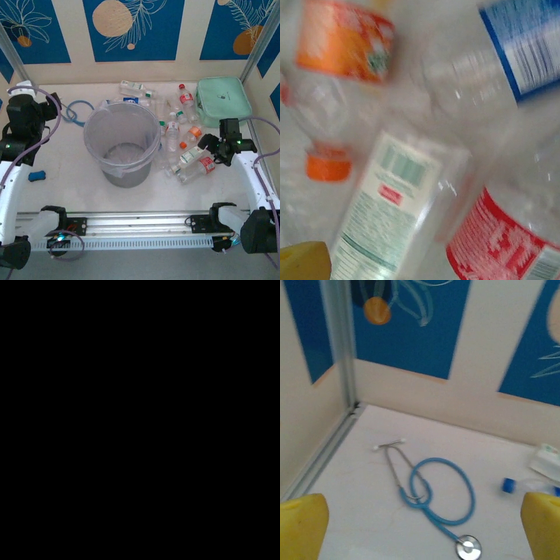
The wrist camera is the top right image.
Is the gripper pointing at the blue-labelled bottle at (524, 45) tightly enough, meaning within 4 centimetres? Answer yes or no.
No.

What translation, sideways and vertical only, points the jaws at the orange-capped bottle at (335, 68)? Report lengths in cm. No need to be exact.
8 centimetres left / 4 centimetres up.

Along the approach axis only, how far from the fingertips to the blue-labelled bottle at (524, 45)? Report lengths in cm. No need to be exact.
9 centimetres.

